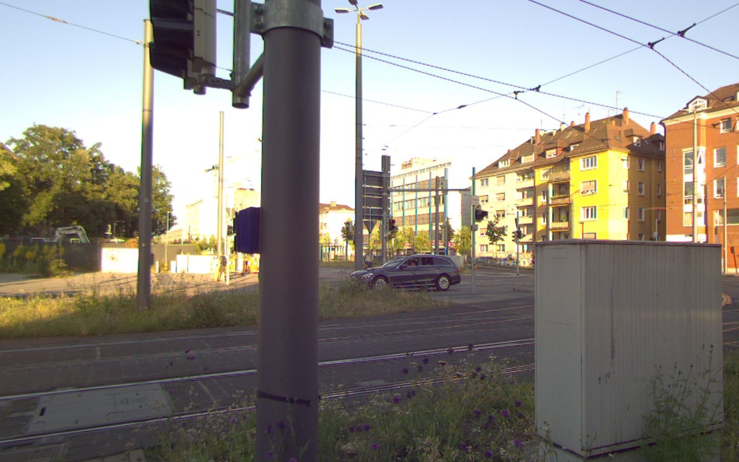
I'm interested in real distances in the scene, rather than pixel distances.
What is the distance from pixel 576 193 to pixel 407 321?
6500 cm

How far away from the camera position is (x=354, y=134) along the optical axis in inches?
1100

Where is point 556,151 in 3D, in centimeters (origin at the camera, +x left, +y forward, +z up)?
(-2785, 7662, 1132)

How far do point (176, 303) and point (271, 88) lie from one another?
34.9 feet

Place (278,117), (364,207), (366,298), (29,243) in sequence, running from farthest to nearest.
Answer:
1. (29,243)
2. (364,207)
3. (366,298)
4. (278,117)

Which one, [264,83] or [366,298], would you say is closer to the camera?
[264,83]

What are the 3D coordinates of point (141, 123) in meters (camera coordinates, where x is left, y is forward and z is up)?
(5.08, 11.97, 2.31)

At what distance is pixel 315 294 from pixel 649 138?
2873 inches

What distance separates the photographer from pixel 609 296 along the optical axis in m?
2.71

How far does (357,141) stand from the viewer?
1099 inches

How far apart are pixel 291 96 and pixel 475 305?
12073mm

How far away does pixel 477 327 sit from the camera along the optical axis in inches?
382

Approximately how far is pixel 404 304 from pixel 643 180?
66.6m

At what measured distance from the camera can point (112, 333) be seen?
9128 millimetres

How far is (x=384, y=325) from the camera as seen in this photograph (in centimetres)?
997

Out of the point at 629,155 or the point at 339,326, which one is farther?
the point at 629,155

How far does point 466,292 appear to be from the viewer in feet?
57.7

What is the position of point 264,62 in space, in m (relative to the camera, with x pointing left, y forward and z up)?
(0.44, 2.24, 0.68)

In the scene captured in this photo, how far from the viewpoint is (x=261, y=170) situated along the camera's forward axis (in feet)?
7.39

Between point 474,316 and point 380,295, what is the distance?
14.7 feet

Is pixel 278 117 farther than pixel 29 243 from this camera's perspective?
No

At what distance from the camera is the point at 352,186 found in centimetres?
2778

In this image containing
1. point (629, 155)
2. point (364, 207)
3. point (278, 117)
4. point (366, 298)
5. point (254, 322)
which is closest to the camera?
point (278, 117)
